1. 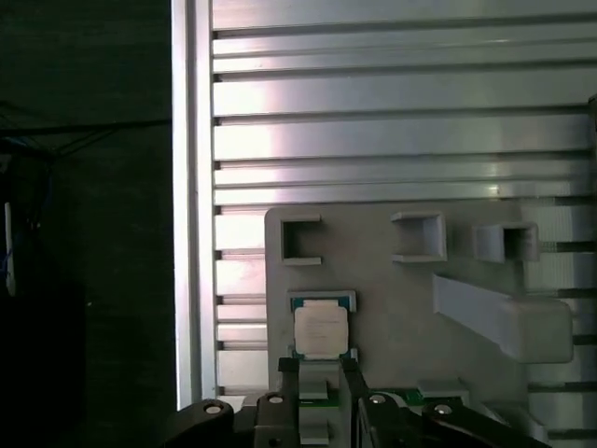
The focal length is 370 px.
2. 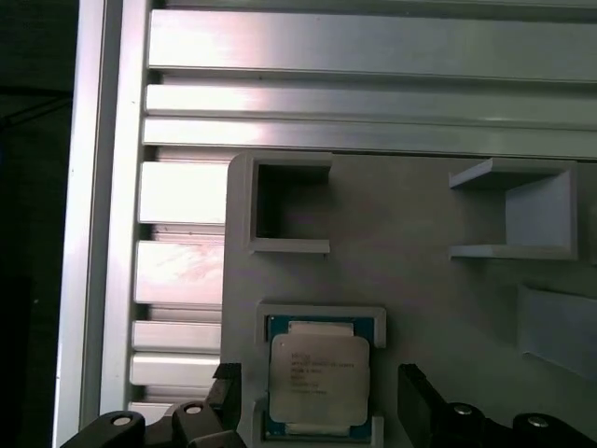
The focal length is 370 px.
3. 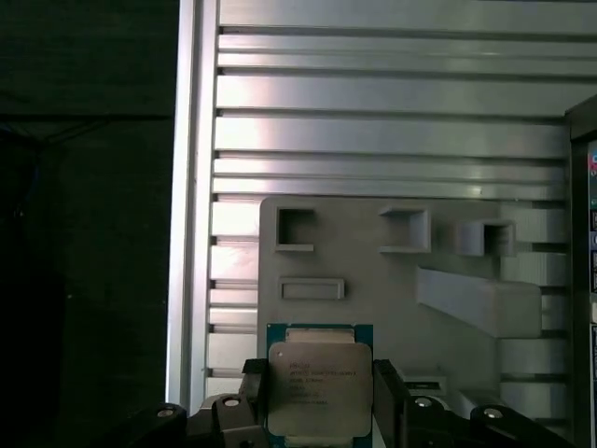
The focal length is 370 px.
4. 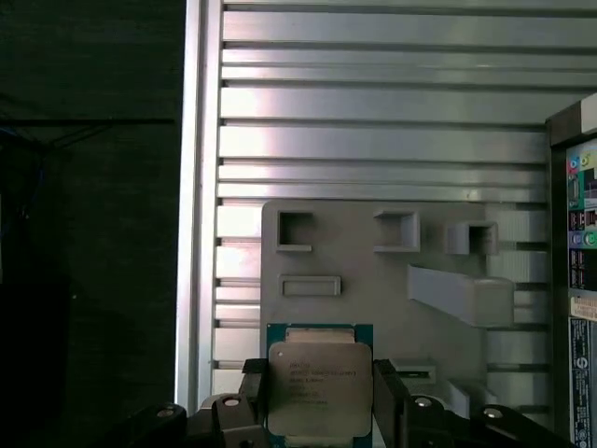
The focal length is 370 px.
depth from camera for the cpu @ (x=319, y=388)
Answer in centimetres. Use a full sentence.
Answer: The distance between the lens and the cpu @ (x=319, y=388) is 15.0 cm.
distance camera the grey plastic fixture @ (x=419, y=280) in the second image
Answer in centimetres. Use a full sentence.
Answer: The camera sees the grey plastic fixture @ (x=419, y=280) in the second image at a depth of 17.6 cm.
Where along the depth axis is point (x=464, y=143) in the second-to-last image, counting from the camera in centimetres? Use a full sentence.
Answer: Seen from the camera, point (x=464, y=143) in the second-to-last image lies at a depth of 34.3 cm.
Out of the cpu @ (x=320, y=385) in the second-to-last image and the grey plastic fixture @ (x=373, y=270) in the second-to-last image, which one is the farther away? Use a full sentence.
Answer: Of the cpu @ (x=320, y=385) in the second-to-last image and the grey plastic fixture @ (x=373, y=270) in the second-to-last image, the one with the larger depth is the grey plastic fixture.
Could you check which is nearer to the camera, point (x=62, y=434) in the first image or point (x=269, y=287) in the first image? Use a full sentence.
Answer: Point (x=62, y=434) in the first image and point (x=269, y=287) in the first image differ in depth, and the closer of them is point (x=269, y=287) in the first image.
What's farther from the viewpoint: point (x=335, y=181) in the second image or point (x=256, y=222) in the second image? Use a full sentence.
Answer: Of point (x=335, y=181) in the second image and point (x=256, y=222) in the second image, the one with the larger depth is point (x=335, y=181) in the second image.
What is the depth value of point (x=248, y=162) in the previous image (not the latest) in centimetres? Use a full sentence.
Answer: Point (x=248, y=162) in the previous image (not the latest) lies at roughly 34.4 cm from the camera.
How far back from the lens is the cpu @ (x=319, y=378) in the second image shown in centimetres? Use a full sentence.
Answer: The camera is separated from the cpu @ (x=319, y=378) in the second image shown by 15.8 cm.
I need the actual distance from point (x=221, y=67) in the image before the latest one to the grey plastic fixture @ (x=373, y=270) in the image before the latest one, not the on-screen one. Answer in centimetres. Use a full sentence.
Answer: A straight line from point (x=221, y=67) in the image before the latest one to the grey plastic fixture @ (x=373, y=270) in the image before the latest one would be 23.7 cm long.
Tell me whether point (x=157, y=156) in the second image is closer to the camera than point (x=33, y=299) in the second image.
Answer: Yes
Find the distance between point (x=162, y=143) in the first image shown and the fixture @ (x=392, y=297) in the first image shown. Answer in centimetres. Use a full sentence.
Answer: A straight line from point (x=162, y=143) in the first image shown to the fixture @ (x=392, y=297) in the first image shown would be 105.5 cm long.
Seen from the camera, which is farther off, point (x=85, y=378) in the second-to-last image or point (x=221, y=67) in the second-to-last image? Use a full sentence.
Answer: Given point (x=85, y=378) in the second-to-last image and point (x=221, y=67) in the second-to-last image, the farther one from the lens is point (x=85, y=378) in the second-to-last image.
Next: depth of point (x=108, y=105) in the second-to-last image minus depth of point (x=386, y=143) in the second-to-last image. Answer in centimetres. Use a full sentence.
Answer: From the camera, point (x=108, y=105) in the second-to-last image is more distant than point (x=386, y=143) in the second-to-last image by 85.1 cm.
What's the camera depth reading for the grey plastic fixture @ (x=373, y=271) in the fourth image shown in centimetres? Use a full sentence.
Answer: The estimated depth of the grey plastic fixture @ (x=373, y=271) in the fourth image shown from the camera is 35.6 cm.
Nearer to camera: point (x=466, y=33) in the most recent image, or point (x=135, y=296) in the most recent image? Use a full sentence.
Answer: In the depth comparison of point (x=466, y=33) in the most recent image and point (x=135, y=296) in the most recent image, the closer one is point (x=466, y=33) in the most recent image.
